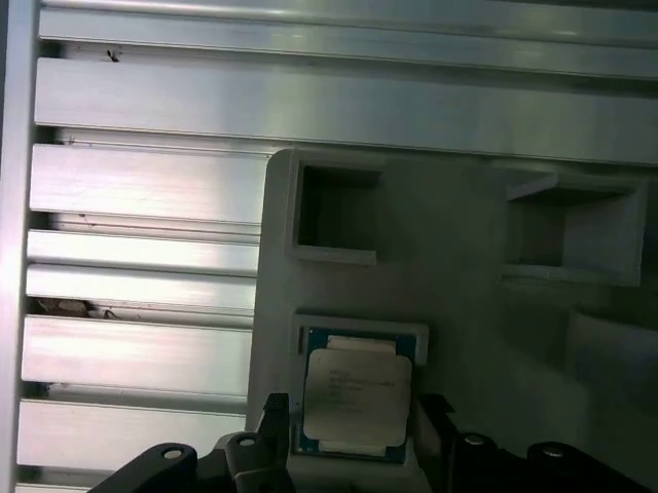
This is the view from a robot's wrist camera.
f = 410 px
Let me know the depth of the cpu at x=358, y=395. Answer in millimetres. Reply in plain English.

167 mm from the camera.

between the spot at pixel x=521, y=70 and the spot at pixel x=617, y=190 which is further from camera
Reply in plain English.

The spot at pixel x=521, y=70 is further away.

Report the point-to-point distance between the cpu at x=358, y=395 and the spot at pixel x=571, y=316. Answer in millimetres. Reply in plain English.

Around 102 mm, point to point.

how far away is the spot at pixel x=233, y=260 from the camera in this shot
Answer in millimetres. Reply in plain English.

About 188 mm.

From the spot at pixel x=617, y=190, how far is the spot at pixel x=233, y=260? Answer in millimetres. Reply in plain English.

My estimate is 155 mm.

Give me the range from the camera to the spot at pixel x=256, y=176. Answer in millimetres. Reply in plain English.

About 186 mm from the camera.

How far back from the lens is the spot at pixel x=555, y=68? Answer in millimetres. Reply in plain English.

About 186 mm from the camera.

